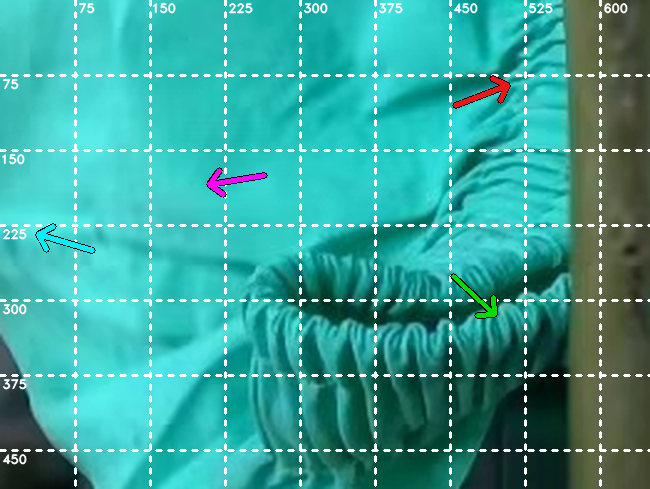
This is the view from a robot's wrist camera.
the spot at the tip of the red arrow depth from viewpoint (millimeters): 118
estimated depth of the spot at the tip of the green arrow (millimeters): 80
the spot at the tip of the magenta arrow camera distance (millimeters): 131
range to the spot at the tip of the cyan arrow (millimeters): 149
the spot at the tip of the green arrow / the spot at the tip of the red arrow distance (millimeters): 46
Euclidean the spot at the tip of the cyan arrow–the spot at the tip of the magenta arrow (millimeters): 33
